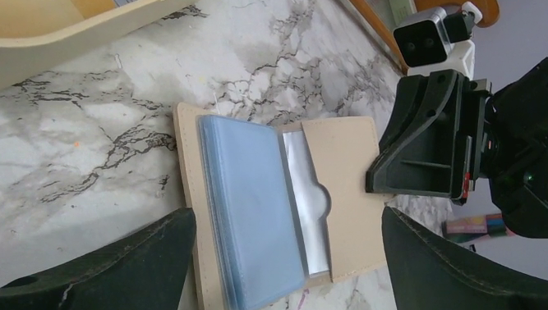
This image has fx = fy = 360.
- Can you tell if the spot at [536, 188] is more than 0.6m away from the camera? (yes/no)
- No
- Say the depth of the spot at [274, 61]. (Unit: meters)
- 0.274m
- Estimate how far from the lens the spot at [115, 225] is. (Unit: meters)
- 0.139m
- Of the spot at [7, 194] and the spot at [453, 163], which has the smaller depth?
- The spot at [7, 194]
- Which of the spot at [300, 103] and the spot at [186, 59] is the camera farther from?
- The spot at [300, 103]
